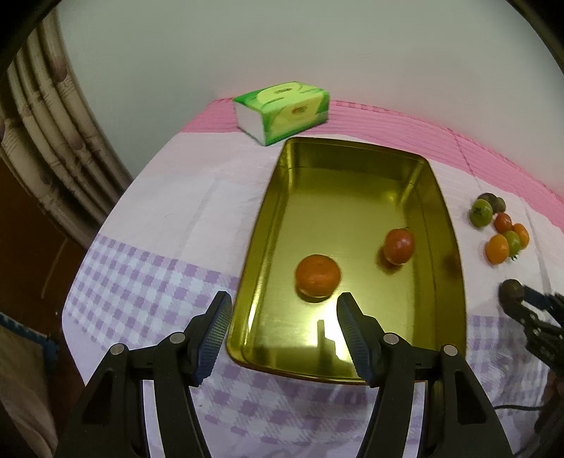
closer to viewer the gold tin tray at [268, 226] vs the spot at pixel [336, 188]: The gold tin tray at [268, 226]
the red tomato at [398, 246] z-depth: 0.18 m
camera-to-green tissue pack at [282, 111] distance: 0.27 m
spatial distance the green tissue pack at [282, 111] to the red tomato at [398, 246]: 0.24 m
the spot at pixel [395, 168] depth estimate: 0.23 m
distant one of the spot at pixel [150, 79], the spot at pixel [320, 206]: The spot at pixel [150, 79]
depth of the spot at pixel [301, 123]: 0.31 m
